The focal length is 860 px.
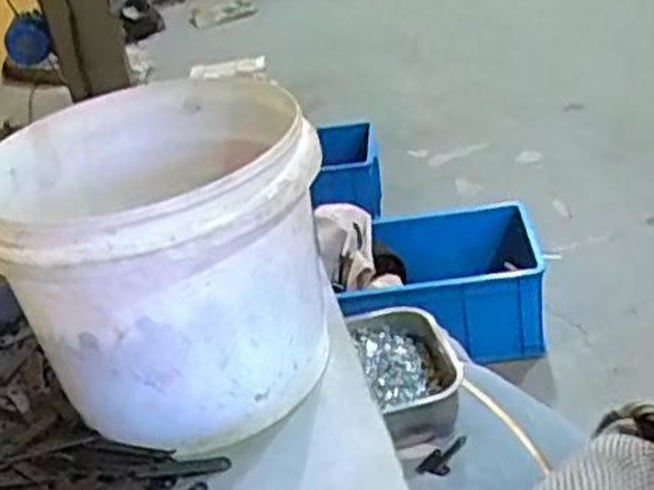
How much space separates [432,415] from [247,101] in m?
0.404

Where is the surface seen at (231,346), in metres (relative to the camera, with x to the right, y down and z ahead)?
(-0.050, 0.053, 0.449)

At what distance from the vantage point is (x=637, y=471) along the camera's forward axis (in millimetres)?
296

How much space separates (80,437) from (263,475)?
111 mm

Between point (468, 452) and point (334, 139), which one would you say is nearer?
point (468, 452)

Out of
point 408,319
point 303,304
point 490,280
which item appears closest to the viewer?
point 303,304

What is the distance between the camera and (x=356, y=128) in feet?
7.933

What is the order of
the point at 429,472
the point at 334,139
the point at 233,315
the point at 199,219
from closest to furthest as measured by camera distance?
1. the point at 199,219
2. the point at 233,315
3. the point at 429,472
4. the point at 334,139

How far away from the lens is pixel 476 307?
1736 mm

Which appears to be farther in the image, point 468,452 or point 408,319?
point 408,319

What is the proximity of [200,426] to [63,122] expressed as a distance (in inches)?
8.24

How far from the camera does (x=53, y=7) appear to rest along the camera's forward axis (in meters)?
2.662

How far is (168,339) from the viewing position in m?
0.432

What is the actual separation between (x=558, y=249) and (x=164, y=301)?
177.0 centimetres

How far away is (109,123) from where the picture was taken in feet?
1.793

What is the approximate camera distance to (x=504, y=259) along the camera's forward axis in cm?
179.1

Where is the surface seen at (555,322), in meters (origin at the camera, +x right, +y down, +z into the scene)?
(0.493, 0.168, 1.858)

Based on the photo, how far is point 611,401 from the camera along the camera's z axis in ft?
5.749

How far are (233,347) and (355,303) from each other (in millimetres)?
1260

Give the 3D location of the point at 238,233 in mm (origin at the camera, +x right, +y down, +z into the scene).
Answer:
(-42, -6, 414)

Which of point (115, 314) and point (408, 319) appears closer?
point (115, 314)

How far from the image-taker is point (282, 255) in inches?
17.83

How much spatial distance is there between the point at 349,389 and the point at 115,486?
14.7cm
